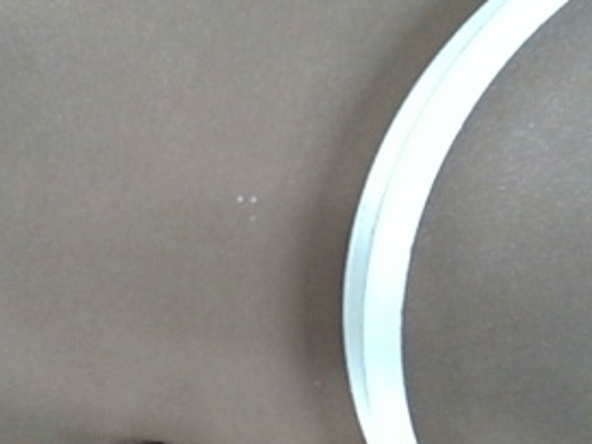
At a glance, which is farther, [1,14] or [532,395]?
[532,395]

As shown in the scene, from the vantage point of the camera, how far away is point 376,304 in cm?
15.6

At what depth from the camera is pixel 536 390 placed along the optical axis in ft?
0.614

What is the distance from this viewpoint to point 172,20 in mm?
171

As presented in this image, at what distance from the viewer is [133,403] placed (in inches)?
7.07

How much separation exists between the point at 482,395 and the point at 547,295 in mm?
25

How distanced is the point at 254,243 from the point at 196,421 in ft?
0.136

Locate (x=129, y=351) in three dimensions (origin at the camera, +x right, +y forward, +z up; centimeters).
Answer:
(-3.6, 17.8, -2.8)

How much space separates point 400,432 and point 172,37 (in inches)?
3.52

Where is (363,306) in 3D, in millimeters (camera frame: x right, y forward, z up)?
(12, 159, -16)

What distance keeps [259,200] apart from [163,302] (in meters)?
0.030

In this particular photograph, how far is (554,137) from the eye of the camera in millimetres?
180

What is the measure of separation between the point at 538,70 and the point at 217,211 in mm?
70

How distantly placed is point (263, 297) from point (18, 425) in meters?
0.061

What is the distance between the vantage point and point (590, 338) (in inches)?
7.36

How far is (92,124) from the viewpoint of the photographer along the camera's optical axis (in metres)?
0.172

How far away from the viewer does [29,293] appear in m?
0.174

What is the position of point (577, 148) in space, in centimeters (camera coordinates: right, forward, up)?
(5.6, 18.1, 1.4)

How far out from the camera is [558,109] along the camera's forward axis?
7.08 inches
